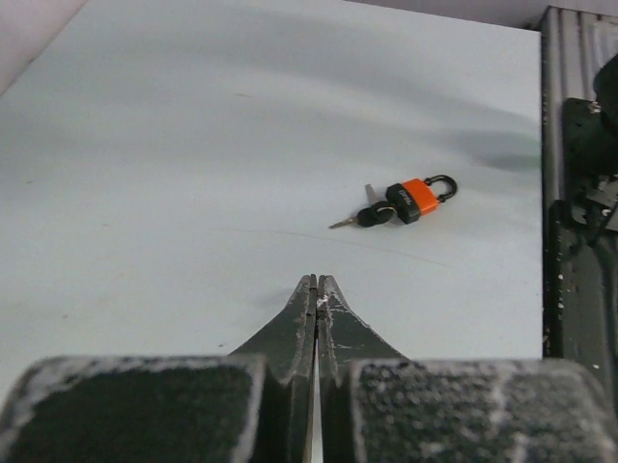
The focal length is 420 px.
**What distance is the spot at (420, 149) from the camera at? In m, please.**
I'd estimate 0.508 m.

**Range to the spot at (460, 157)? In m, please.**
Maybe 0.501 m.

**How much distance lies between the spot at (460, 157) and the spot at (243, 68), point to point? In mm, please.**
It's about 320 mm.

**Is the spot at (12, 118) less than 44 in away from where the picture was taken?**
yes

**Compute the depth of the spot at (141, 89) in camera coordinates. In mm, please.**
Around 567 mm.

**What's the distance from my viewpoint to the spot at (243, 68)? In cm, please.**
Somewhere near 58.5 cm.

